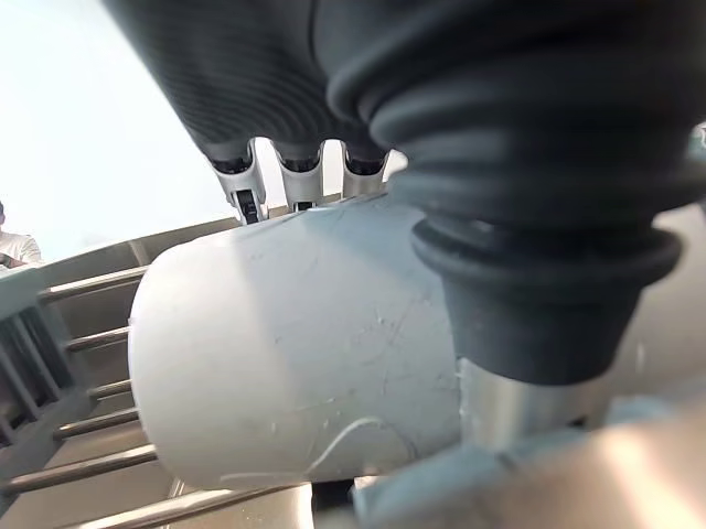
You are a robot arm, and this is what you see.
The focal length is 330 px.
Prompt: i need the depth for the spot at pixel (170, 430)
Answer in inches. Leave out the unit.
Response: 3.0

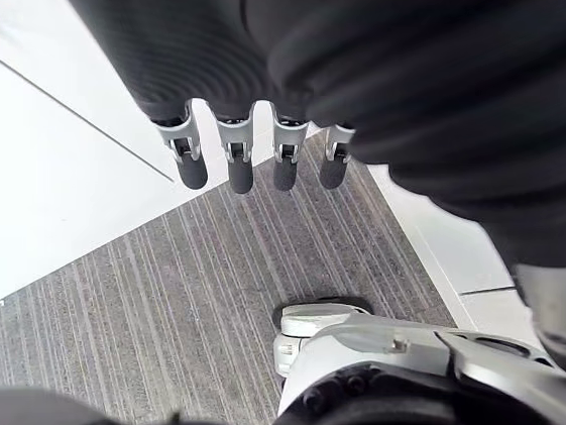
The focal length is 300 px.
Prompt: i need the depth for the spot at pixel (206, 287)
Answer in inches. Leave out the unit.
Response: 25.8

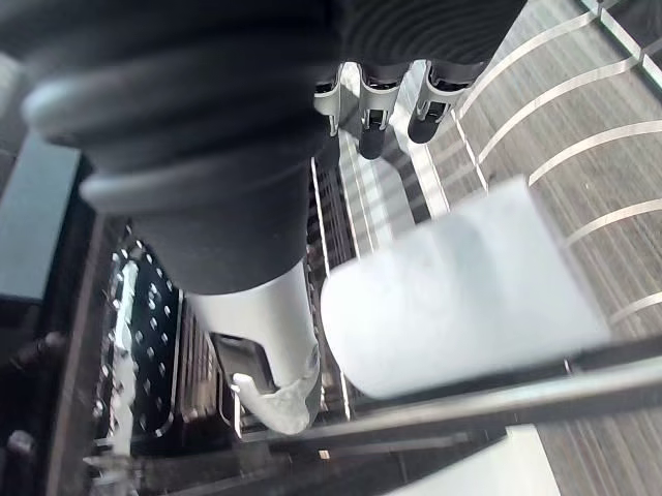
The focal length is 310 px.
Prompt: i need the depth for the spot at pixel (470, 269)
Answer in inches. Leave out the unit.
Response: 5.5

